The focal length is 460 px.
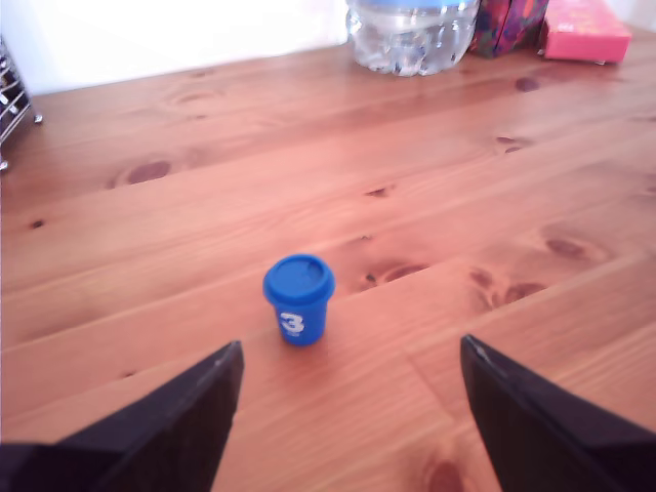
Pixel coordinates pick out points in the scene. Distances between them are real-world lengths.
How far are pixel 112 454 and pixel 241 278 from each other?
0.225m

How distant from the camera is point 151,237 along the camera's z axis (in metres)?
0.324

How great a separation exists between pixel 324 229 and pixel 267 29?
14.00 inches

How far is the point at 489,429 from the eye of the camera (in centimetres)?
10.8

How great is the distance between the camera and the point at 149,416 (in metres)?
0.087

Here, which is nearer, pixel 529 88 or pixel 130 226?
pixel 130 226

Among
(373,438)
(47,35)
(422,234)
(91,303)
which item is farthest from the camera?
(47,35)

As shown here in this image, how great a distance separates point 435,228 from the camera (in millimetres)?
328

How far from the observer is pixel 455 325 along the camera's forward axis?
10.30 inches

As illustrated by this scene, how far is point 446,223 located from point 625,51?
398 millimetres

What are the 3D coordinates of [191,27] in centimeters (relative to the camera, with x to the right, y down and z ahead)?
(-15.9, -25.4, 53.0)

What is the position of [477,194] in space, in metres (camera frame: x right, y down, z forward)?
(0.113, -0.043, 0.359)

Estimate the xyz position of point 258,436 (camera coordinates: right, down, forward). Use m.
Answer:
(-0.033, 0.086, 0.214)

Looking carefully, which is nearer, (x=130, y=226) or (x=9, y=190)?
(x=130, y=226)

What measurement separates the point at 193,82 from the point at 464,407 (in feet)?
1.533

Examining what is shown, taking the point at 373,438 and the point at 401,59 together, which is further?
the point at 401,59

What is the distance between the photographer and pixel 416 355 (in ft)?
0.810

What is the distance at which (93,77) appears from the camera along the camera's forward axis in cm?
52.0

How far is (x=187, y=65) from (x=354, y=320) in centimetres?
43.2

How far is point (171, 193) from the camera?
1.199 feet

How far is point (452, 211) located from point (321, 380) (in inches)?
6.76

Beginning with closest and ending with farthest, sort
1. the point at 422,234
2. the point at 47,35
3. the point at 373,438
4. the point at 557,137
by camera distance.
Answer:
the point at 373,438 < the point at 422,234 < the point at 557,137 < the point at 47,35

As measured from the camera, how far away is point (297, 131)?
0.441 m
